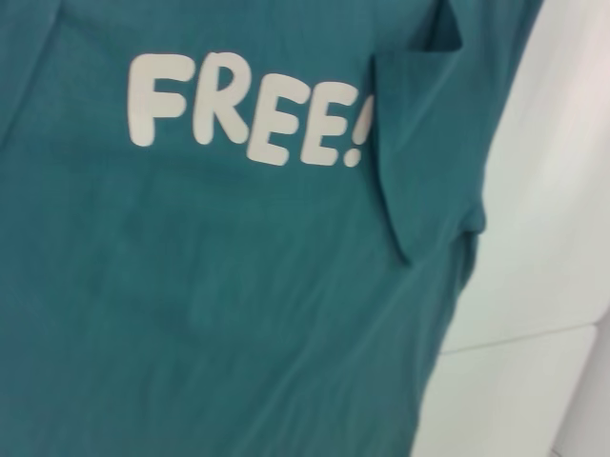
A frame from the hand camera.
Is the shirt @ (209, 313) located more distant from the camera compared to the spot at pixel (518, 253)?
Nope
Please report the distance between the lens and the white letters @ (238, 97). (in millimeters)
331 mm
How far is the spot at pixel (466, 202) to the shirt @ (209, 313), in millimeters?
238 mm
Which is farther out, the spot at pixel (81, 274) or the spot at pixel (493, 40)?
The spot at pixel (493, 40)
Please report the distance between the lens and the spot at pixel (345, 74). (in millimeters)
369 mm
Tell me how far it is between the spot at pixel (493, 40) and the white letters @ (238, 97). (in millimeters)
215 mm
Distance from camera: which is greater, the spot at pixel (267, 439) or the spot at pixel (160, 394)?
The spot at pixel (267, 439)
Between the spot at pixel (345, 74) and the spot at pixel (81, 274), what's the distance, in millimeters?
199 mm
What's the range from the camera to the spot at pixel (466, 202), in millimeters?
484 mm
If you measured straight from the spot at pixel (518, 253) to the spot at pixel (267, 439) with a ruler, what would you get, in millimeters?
308 mm
